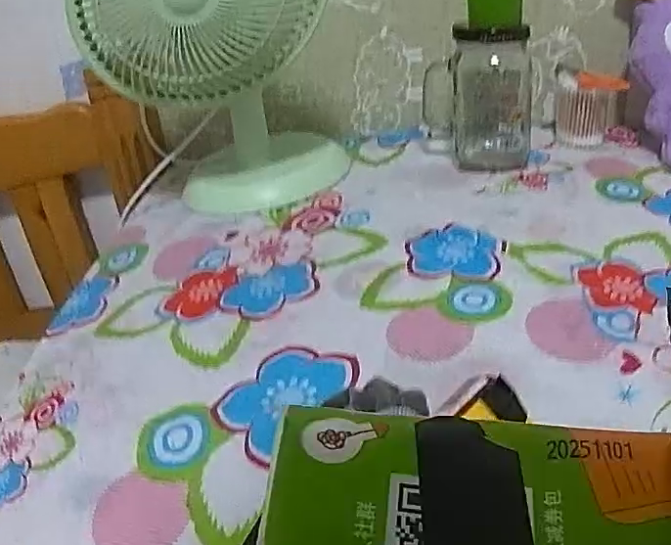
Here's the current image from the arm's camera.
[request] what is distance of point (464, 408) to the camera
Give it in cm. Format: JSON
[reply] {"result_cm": 24.1}
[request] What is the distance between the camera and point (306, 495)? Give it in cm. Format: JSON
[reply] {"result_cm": 9.1}
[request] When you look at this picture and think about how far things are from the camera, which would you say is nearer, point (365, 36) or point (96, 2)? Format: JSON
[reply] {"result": "point (96, 2)"}
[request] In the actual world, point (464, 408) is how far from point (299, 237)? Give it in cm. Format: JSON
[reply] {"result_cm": 28.9}
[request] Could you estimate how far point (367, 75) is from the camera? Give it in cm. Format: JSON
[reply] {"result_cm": 67.4}
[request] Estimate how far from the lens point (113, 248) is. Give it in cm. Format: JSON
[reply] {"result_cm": 54.8}
